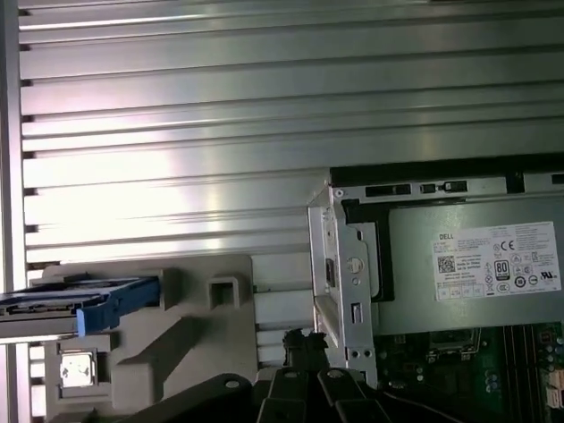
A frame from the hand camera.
(1) Let me check the distance from the disk @ (104, 303) to point (364, 350). (Unit: millimeters) Reply in plain English.
Solution: Going straight from the disk @ (104, 303) to point (364, 350) covers 164 millimetres.
(2) how far away is the disk @ (104, 303) from the camera in this shot
(Unit: millimeters) Reply in plain English.
Solution: From where the picture was taken, the disk @ (104, 303) is about 224 millimetres away.
(3) Tell me how far it is between point (365, 63) and point (14, 215). (Unit: millimeters) Reply in plain English.
Solution: The actual distance between point (365, 63) and point (14, 215) is close to 410 millimetres.
(4) Depth estimate for point (220, 149), please. (Unit: millimeters) Reply in plain English.
Solution: In camera coordinates, point (220, 149) has a depth of 377 millimetres.
(5) what depth is point (104, 232) at
(Unit: millimeters) Reply in plain English.
Solution: The distance between the lens and point (104, 232) is 371 millimetres.
